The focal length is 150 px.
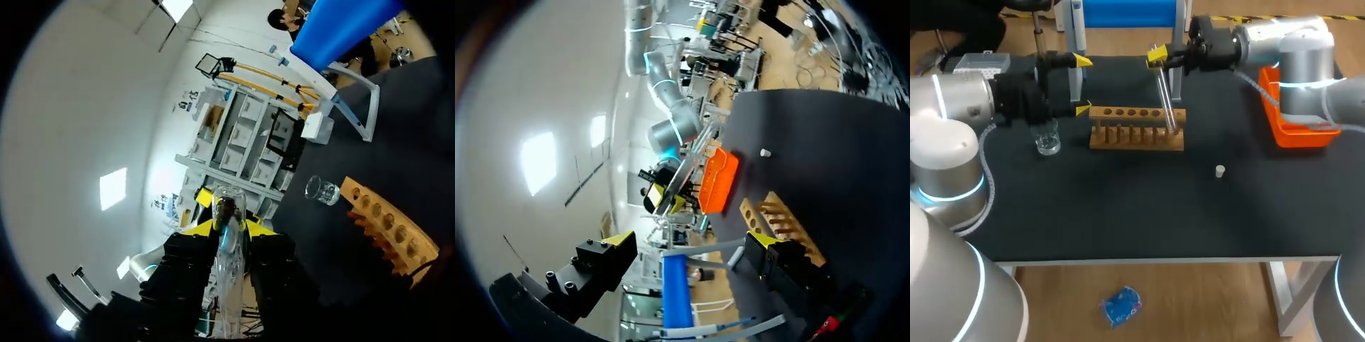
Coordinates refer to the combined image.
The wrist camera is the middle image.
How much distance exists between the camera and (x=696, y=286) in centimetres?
301.3

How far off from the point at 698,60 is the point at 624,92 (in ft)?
7.09

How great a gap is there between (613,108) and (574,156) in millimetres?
1812

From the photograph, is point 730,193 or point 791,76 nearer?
point 730,193

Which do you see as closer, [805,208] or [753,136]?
[805,208]

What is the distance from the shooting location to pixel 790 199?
0.30 m

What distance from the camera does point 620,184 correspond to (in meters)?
4.83

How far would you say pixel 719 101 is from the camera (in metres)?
3.32

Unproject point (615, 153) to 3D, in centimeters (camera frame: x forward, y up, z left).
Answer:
(397.4, 70.1, 213.3)

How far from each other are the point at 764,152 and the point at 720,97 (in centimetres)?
351.9

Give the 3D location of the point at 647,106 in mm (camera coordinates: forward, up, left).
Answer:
(4674, 2460, 1439)

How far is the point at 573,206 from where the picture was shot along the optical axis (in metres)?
2.08

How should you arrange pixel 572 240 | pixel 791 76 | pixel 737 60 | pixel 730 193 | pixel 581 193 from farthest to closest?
pixel 581 193
pixel 572 240
pixel 737 60
pixel 791 76
pixel 730 193

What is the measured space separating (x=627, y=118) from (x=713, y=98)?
9.020 ft

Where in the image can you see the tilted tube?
[689,161]

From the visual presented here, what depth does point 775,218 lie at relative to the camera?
325 mm

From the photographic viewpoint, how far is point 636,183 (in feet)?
19.11

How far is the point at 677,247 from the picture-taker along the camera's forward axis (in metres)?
3.03
